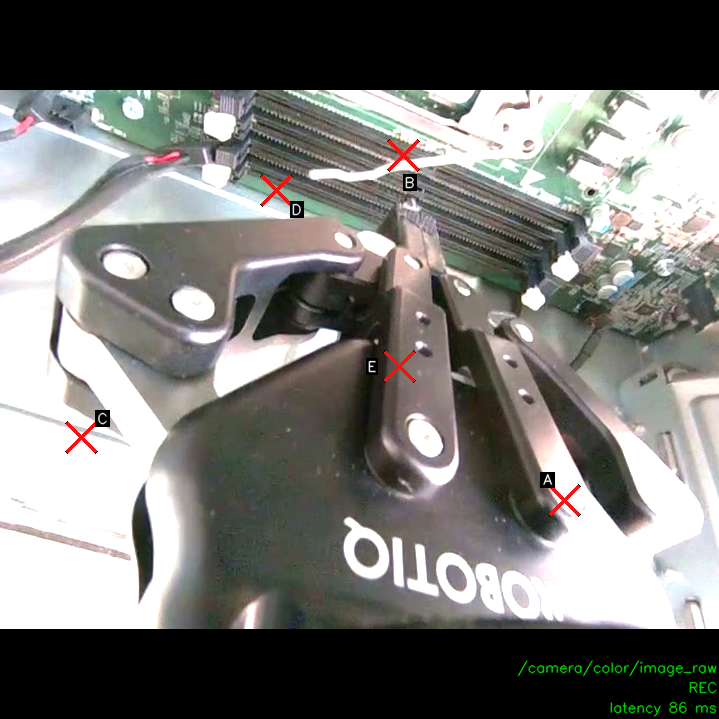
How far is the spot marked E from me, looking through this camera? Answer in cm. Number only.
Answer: 7
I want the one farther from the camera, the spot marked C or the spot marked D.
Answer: spot marked D
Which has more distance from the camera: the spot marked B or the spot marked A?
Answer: spot marked B
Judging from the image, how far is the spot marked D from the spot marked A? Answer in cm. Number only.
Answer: 17
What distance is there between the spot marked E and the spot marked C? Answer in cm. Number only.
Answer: 10
